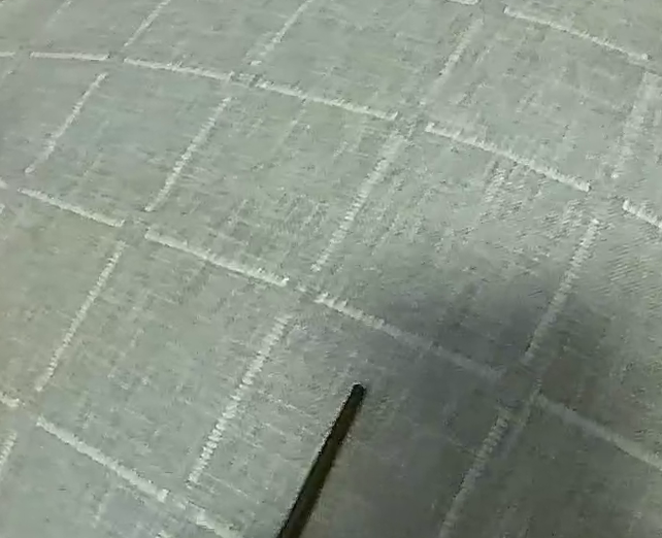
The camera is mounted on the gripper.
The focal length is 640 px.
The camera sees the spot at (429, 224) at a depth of 197 mm.
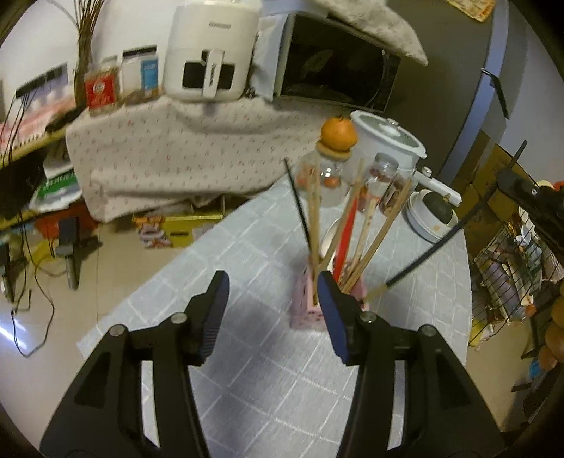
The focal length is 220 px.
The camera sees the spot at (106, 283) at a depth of 499 mm.
